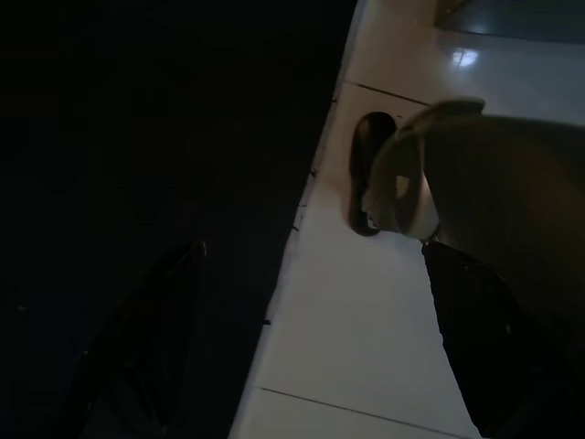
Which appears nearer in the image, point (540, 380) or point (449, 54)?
point (540, 380)

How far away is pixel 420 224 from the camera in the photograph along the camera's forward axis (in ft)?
0.753

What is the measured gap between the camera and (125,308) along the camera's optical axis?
0.250 ft

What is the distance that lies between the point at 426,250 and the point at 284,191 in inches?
19.08

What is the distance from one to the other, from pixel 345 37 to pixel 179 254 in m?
0.543

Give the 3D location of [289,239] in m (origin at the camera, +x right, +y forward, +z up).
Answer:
(-0.006, 0.603, -0.031)

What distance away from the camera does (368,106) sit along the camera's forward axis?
57.0 cm

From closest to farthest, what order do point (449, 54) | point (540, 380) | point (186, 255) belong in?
1. point (540, 380)
2. point (186, 255)
3. point (449, 54)

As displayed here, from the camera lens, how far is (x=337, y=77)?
55.8 cm

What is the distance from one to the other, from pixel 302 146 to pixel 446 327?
502mm

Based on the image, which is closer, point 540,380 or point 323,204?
point 540,380

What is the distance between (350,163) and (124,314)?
1.781 ft

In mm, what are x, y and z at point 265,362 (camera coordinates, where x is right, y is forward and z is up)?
(-48, 652, -254)

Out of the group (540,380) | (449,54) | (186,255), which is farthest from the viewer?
(449,54)

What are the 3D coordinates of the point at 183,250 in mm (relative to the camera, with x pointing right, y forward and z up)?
(-29, 98, -8)

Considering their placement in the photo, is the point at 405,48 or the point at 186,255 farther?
the point at 405,48

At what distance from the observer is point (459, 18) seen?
0.515 metres

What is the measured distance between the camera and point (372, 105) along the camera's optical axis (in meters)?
0.569

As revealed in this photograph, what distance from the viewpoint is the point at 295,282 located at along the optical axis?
625mm

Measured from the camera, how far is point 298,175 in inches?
22.95

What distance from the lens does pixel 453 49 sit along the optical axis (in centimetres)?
54.6

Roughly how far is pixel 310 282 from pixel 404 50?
0.396 metres

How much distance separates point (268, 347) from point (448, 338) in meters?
0.591
